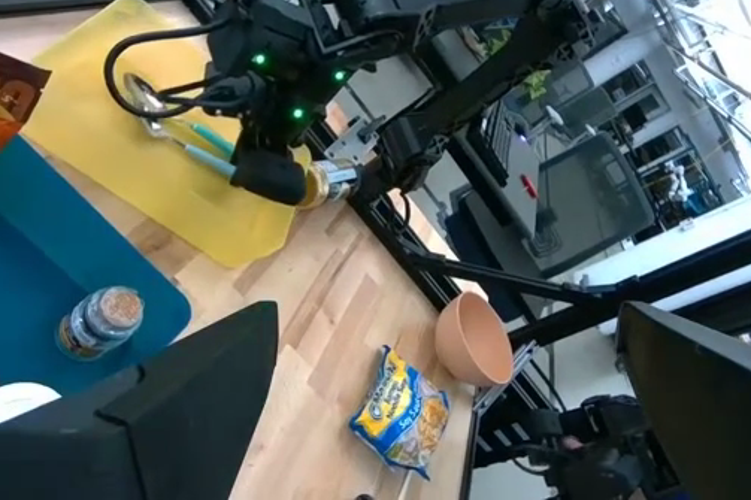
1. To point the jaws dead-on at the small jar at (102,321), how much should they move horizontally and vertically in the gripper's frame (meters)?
Left 0.221 m, then down 0.113 m.
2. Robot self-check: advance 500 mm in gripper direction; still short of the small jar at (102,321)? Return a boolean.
False
